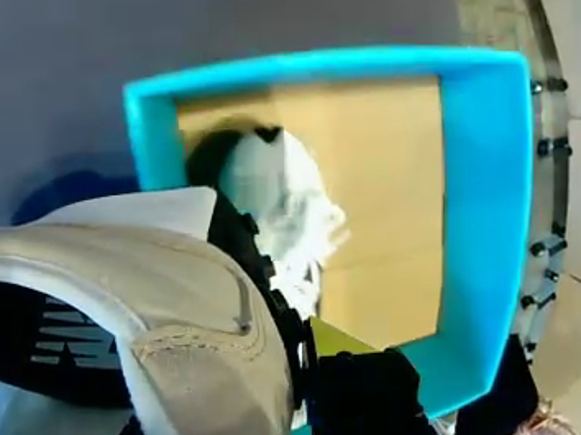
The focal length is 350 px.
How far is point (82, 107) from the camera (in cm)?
30.6
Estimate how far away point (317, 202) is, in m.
0.282
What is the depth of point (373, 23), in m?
0.330
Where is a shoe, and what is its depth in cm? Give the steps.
Pixel: (269, 178)
Endpoints: (245, 135), (321, 275)
Span in pixels = sqrt((321 - 245)^2 + (275 - 135)^2) = 159 px
Real span ≈ 13.3 cm
Depth = focal length * real span / span in pixels = 350 * 13.3 / 159 = 29.3 cm
